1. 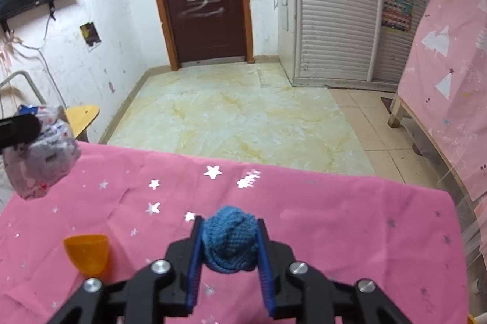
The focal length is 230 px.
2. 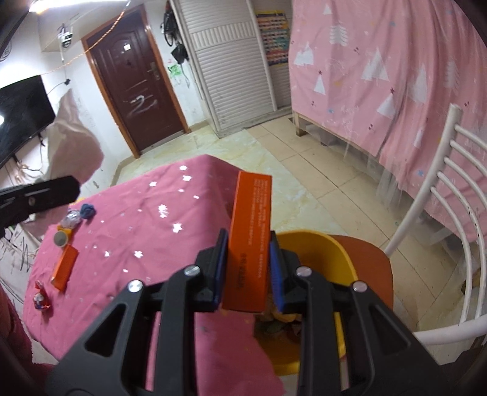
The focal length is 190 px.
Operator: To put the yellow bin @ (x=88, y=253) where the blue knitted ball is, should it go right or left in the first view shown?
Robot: right
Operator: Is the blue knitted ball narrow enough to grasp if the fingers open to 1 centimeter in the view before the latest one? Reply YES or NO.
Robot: NO
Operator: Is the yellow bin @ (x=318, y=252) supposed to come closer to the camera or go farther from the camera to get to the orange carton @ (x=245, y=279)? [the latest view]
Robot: closer
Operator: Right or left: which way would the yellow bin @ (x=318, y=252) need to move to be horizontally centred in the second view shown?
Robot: left
